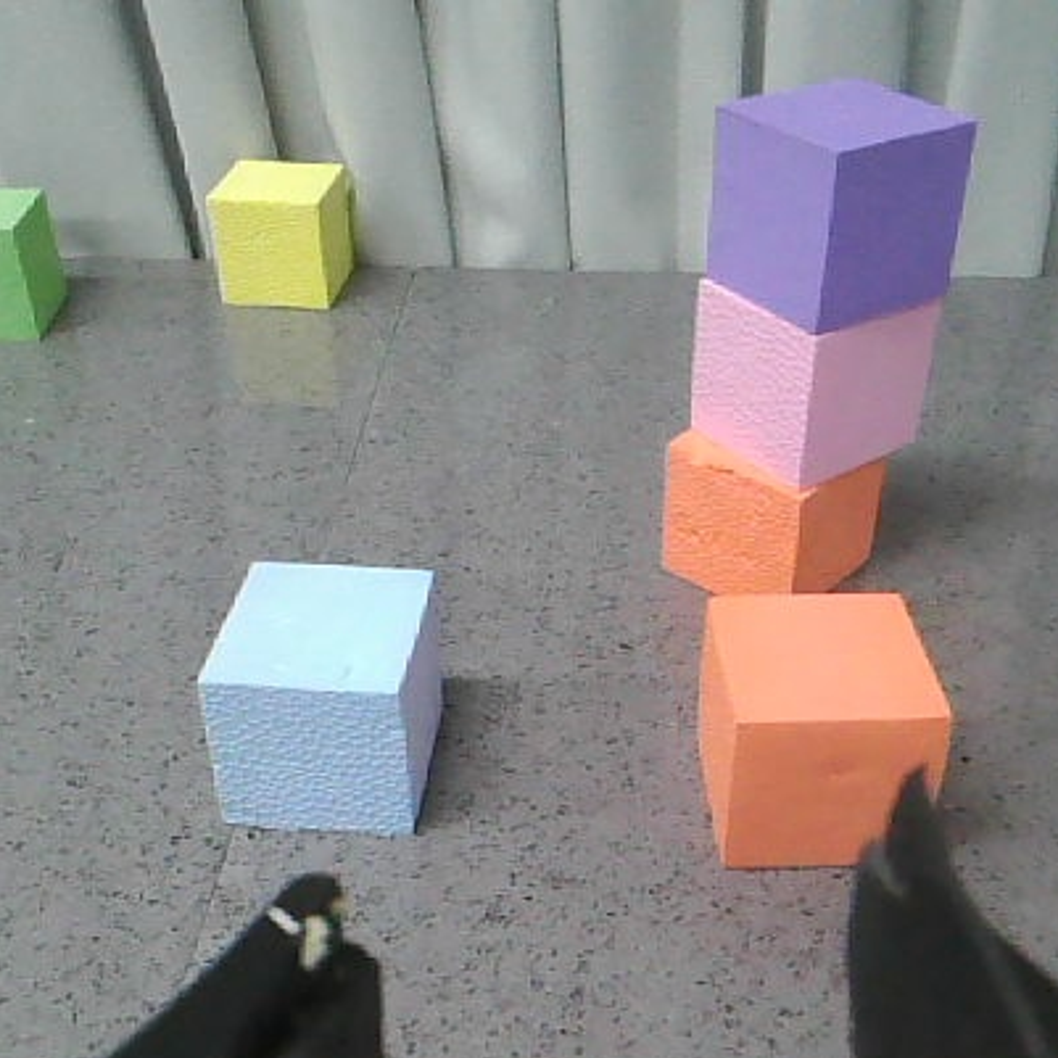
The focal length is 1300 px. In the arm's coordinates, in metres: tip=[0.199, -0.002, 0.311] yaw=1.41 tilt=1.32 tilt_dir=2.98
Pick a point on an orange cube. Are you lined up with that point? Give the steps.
Orange cube: pixel (824, 705)
Going straight down, the gripper lands: below the picture
Offset right in the picture ≈ 0.061 m
Offset up in the picture ≈ 0.207 m
Picture right, in the arm's axes = (cos(yaw), sin(yaw)) = (cos(1.41), sin(1.41)) = (0.160, 0.987)
Picture up, in the arm's axes = (-sin(yaw), cos(yaw)) = (-0.987, 0.160)
Move = offset right · picture right + offset up · picture up = 0.061 · (0.160, 0.987) + 0.207 · (-0.987, 0.160) = (-0.195, 0.093) m
Goal = tip + move = (0.199, -0.002) + (-0.195, 0.093) = (0.004, 0.091) m
Length of the move = √((-0.195)² + 0.093²) = 0.216 m
Lined up (within 0.02 m)? 0.216 ≥ 0.02, so no
